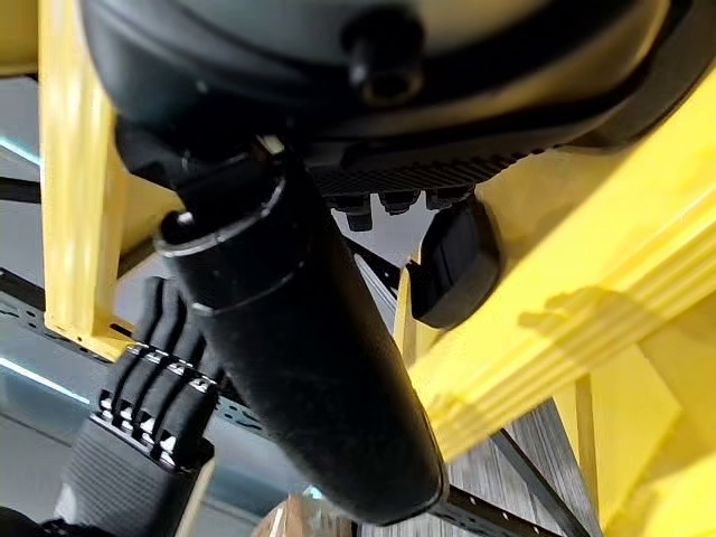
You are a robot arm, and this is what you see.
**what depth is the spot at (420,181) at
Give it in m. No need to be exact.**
Close to 0.08 m.

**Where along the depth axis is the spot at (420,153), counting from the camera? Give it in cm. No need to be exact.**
It's 7 cm away.

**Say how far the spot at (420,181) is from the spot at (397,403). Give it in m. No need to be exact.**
My estimate is 0.05 m.

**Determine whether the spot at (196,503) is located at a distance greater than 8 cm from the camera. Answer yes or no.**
yes

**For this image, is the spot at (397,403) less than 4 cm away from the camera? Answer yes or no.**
no

